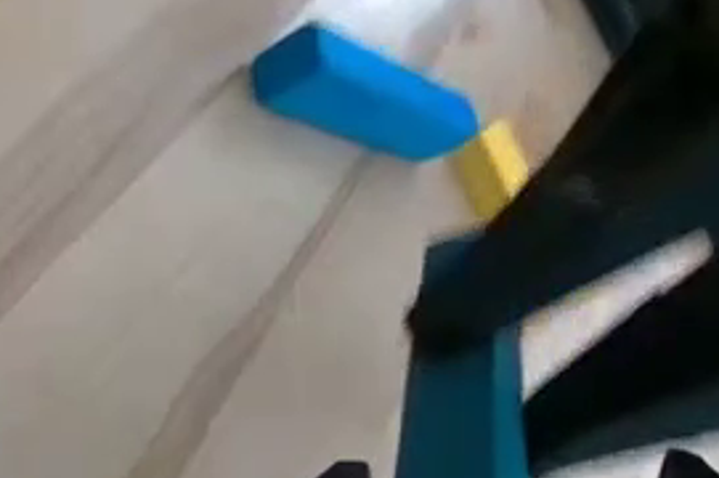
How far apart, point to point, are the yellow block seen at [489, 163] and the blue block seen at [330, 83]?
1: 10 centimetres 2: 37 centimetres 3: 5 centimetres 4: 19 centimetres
1: 10 centimetres

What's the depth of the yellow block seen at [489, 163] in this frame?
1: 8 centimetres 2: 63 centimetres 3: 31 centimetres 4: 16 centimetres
3: 31 centimetres

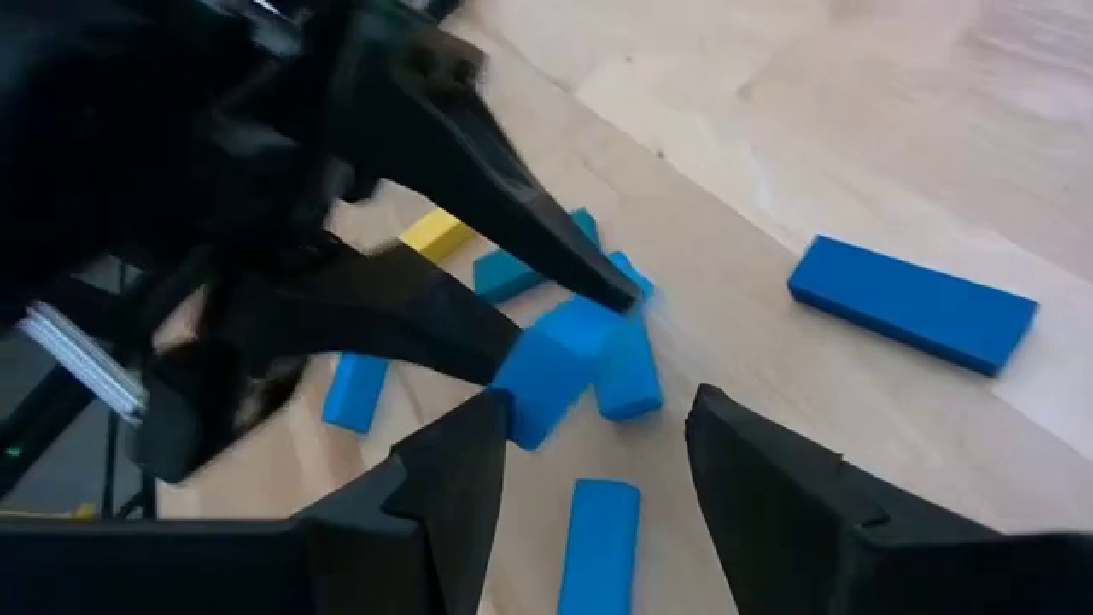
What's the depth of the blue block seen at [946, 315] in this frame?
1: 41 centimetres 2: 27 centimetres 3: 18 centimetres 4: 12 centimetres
3: 18 centimetres

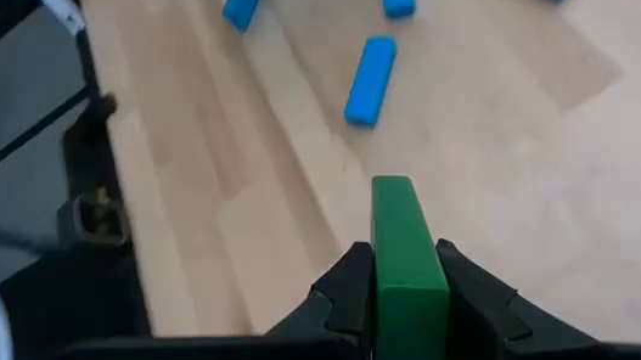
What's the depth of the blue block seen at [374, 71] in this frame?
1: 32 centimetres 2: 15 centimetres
1: 32 centimetres

